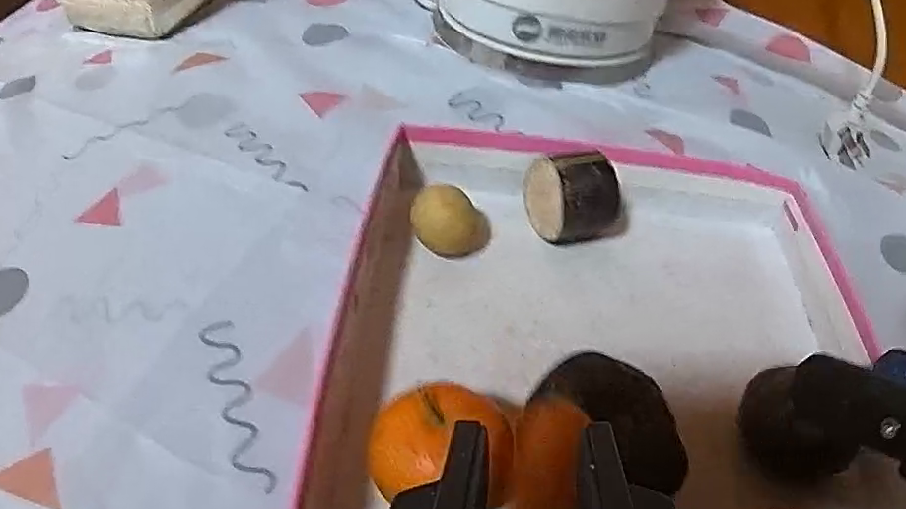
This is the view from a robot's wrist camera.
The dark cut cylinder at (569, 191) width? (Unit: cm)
Approx. 4.0 centimeters.
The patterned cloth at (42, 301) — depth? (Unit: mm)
Approx. 180 millimeters.
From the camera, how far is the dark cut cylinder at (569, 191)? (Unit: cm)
Approx. 22.5 centimeters.
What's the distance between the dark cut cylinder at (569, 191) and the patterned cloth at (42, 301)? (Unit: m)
Approx. 0.213 meters.
